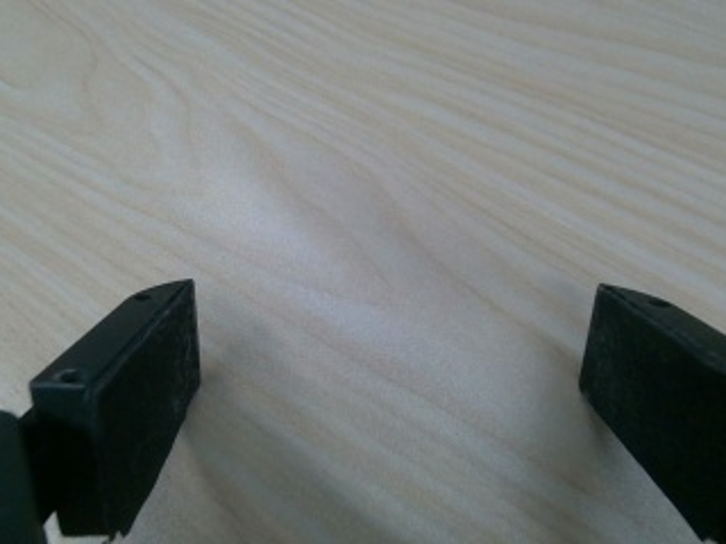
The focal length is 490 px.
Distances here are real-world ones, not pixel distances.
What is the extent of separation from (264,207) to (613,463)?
0.312ft

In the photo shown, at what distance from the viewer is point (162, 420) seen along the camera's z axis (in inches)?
2.87

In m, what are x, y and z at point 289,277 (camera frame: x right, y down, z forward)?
(-0.017, 0.001, 0.115)

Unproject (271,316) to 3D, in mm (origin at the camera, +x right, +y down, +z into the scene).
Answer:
(-21, 10, 110)

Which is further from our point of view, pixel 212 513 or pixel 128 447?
pixel 212 513

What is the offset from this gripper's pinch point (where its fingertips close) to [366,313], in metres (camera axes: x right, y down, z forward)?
(-0.003, 0.003, -0.002)

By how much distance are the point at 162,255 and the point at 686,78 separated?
0.16 m

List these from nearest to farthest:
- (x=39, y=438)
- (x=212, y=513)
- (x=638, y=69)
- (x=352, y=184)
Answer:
(x=39, y=438) < (x=212, y=513) < (x=352, y=184) < (x=638, y=69)

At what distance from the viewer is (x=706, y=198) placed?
0.425 feet

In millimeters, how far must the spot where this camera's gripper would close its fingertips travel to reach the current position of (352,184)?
34

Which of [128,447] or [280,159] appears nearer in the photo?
[128,447]

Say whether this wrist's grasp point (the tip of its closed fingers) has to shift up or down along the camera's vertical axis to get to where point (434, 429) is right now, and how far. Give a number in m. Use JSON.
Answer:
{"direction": "down", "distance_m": 0.025}

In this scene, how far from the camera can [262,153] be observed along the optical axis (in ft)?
0.43

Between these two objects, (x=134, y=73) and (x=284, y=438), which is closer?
(x=284, y=438)

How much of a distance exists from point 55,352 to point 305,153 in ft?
0.25

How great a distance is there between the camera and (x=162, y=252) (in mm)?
117

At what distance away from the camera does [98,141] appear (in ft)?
0.44

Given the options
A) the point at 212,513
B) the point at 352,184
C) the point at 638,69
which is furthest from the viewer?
the point at 638,69

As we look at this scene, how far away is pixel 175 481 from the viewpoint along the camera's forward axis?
9.3 cm

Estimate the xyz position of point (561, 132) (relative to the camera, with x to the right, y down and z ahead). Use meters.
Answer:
(0.055, -0.039, 0.140)

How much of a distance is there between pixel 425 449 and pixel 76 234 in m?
0.10

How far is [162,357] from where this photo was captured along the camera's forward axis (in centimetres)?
7.2

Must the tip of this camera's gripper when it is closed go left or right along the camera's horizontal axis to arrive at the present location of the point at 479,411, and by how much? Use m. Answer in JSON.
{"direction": "right", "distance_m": 0.020}

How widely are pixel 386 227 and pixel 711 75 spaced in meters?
0.12

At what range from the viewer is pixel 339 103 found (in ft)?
0.47

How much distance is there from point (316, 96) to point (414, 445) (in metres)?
0.10

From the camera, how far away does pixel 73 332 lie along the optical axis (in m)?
0.11
